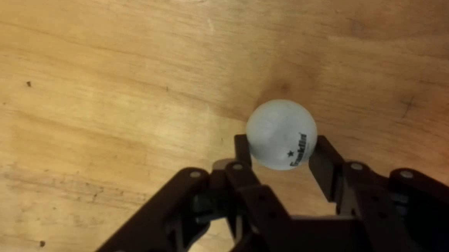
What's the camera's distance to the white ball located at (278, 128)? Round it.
approximately 6 inches
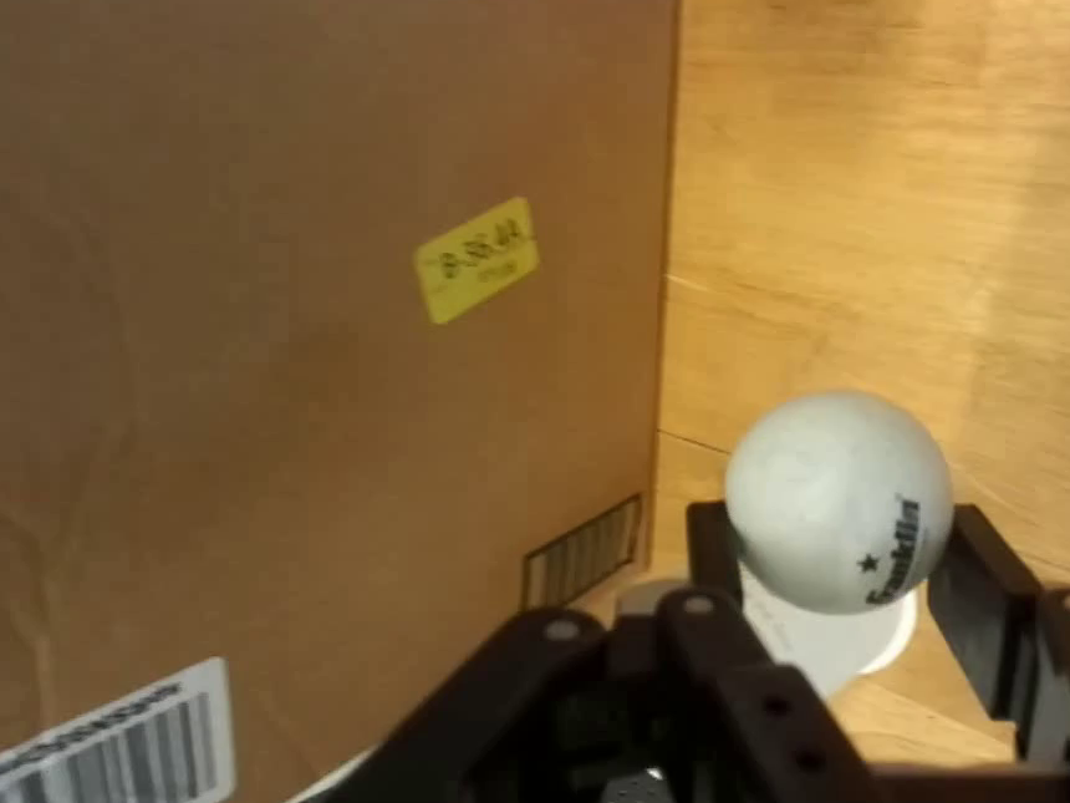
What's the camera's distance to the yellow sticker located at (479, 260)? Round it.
approximately 11 inches
